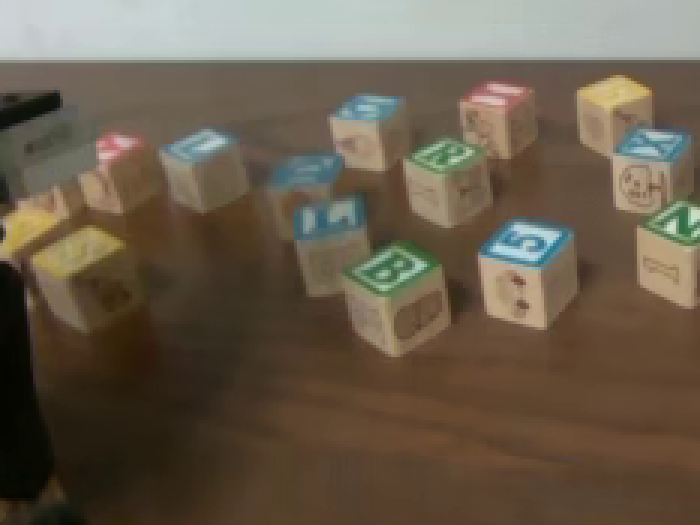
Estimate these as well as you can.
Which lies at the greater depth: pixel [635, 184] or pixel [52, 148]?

pixel [635, 184]

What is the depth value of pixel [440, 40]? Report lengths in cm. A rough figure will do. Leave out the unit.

65

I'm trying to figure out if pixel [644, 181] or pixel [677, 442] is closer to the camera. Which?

pixel [677, 442]

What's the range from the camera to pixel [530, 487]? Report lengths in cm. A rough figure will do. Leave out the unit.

32

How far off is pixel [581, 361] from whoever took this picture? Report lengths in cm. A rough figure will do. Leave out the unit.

37

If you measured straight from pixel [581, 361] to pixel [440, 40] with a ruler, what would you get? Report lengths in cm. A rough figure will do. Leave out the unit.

34

